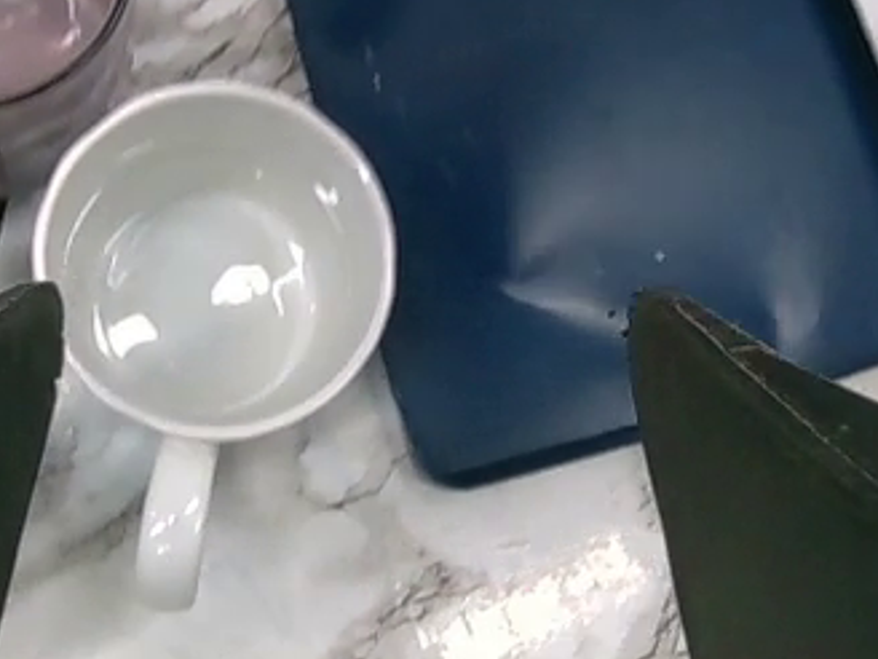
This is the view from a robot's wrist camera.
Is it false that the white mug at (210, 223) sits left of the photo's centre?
no
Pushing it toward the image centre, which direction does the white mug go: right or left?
right
